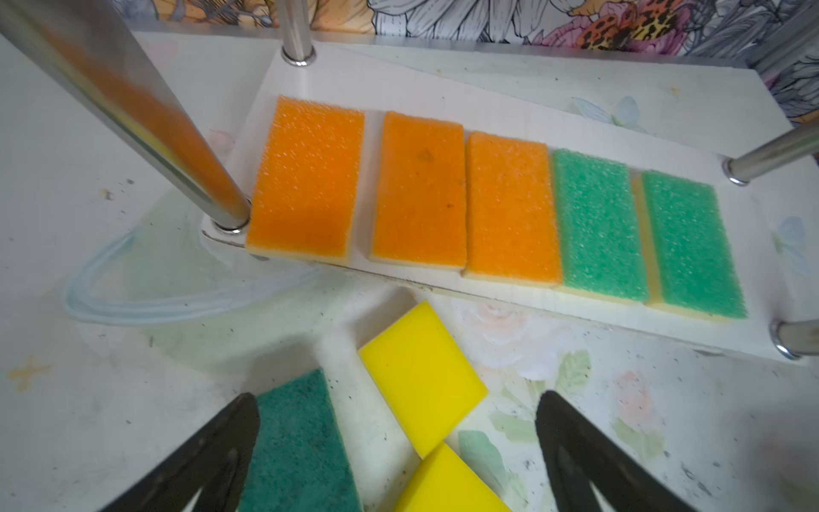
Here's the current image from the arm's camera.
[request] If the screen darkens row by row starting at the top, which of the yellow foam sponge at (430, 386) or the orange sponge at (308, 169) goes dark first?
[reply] The orange sponge
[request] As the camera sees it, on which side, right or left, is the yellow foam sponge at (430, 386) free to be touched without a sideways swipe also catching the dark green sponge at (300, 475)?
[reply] Right
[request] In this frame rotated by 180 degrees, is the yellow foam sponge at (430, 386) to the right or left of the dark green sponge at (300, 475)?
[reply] Left
